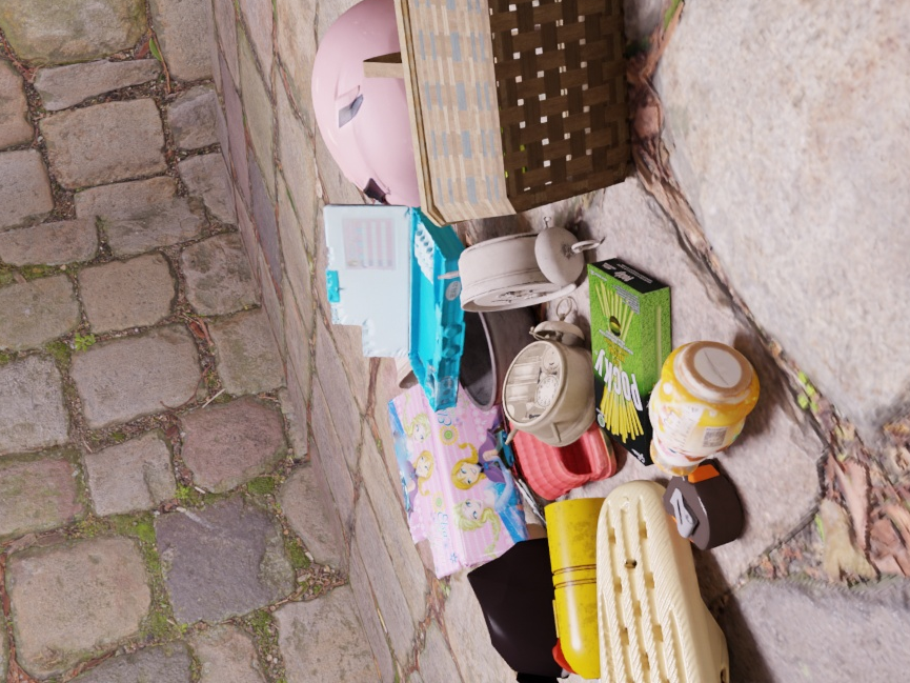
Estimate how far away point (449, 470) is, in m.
1.06
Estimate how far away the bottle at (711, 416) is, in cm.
65.9
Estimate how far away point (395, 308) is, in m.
0.98
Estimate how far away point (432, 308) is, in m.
1.13
